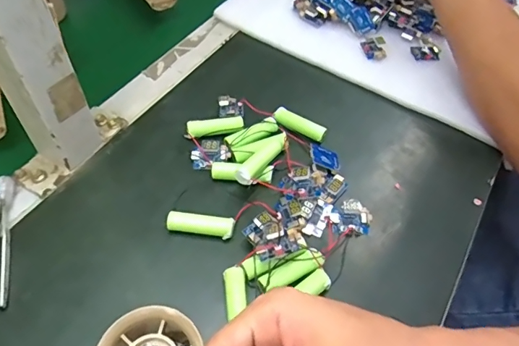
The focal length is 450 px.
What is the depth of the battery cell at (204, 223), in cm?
34.0
